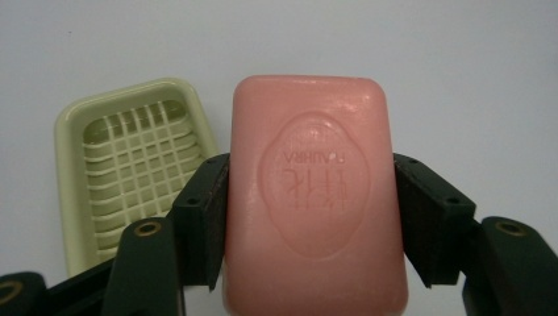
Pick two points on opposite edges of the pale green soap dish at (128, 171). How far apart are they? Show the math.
Physical size ≈ 8.5 cm
Edges: (59, 191), (216, 153)
Size in the image = √((216 - 59)² + (191 - 153)²) = 162 px
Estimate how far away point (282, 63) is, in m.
0.24
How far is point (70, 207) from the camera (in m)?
0.15
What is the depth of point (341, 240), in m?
0.08
